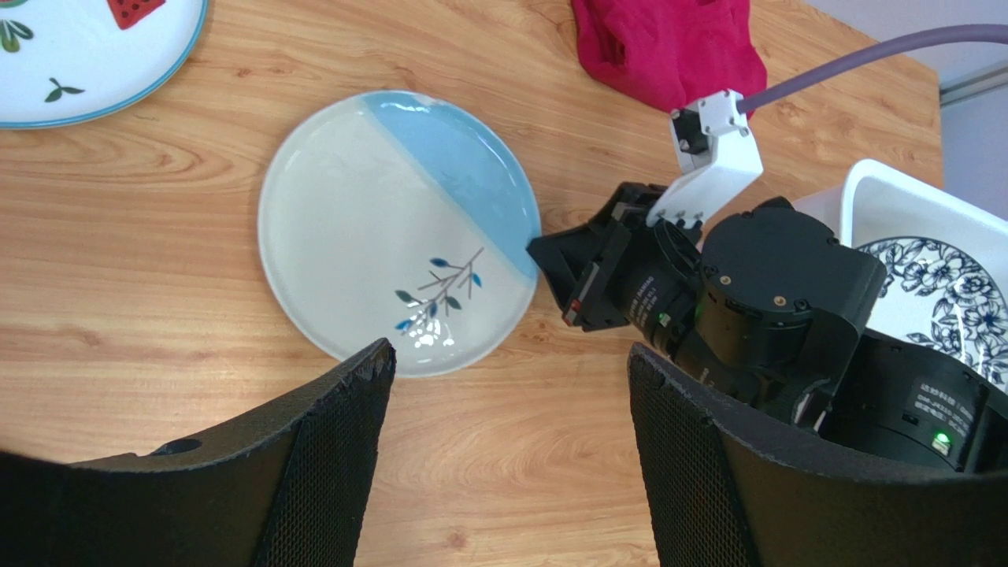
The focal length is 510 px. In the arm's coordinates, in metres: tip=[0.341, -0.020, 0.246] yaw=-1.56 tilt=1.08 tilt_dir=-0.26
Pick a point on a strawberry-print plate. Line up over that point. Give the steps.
Strawberry-print plate: pixel (83, 47)
Going straight down, the gripper lands at: (361, 356)
Gap right in the image ≈ -0.170 m
Gap up in the image ≈ 0.176 m
Image right, in the arm's axes = (cos(yaw), sin(yaw)) = (cos(-1.56), sin(-1.56)) = (0.011, -1.000)
Image up, in the arm's axes = (-sin(yaw), cos(yaw)) = (1.000, 0.011)
Move = gap right × image right + gap up × image up = -0.170 × (0.011, -1.000) + 0.176 × (1.000, 0.011) = (0.174, 0.172) m
New position = tip + move = (0.341, -0.020) + (0.174, 0.172) = (0.515, 0.152) m
Length of the move = √(0.174² + 0.172²) = 0.245 m
Lined up to begin with (within 0.02 m)? 0.245 ≥ 0.02, so no
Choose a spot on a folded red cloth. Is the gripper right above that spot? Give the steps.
Folded red cloth: pixel (669, 47)
Going straight down, the gripper lands at: (361, 356)
Gap right in the image ≈ 0.247 m
Gap up in the image ≈ 0.277 m
Image right, in the arm's axes = (cos(yaw), sin(yaw)) = (cos(-1.56), sin(-1.56)) = (0.011, -1.000)
Image up, in the arm's axes = (-sin(yaw), cos(yaw)) = (1.000, 0.011)
Move = gap right × image right + gap up × image up = 0.247 × (0.011, -1.000) + 0.277 × (1.000, 0.011) = (0.280, -0.244) m
New position = tip + move = (0.341, -0.020) + (0.280, -0.244) = (0.621, -0.264) m
Length of the move = √(0.280² + (-0.244)²) = 0.371 m
Lined up (within 0.02 m)? 0.371 ≥ 0.02, so no
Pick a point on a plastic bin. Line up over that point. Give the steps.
Plastic bin: pixel (881, 190)
Going straight down, the gripper lands at: (361, 356)
Gap right in the image ≈ 0.353 m
Gap up in the image ≈ 0.129 m
Image right, in the arm's axes = (cos(yaw), sin(yaw)) = (cos(-1.56), sin(-1.56)) = (0.011, -1.000)
Image up, in the arm's axes = (-sin(yaw), cos(yaw)) = (1.000, 0.011)
Move = gap right × image right + gap up × image up = 0.353 × (0.011, -1.000) + 0.129 × (1.000, 0.011) = (0.133, -0.352) m
New position = tip + move = (0.341, -0.020) + (0.133, -0.352) = (0.474, -0.372) m
Length of the move = √(0.133² + (-0.352)²) = 0.376 m
Lined up to begin with (within 0.02 m)? 0.376 ≥ 0.02, so no
